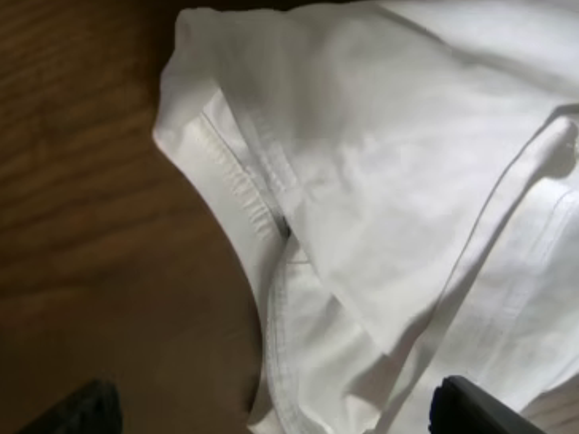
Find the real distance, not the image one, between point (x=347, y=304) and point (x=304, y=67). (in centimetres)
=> 10.0
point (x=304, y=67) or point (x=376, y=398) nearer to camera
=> point (x=304, y=67)
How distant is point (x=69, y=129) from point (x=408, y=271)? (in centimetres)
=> 16.2
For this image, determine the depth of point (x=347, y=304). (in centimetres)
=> 22.3
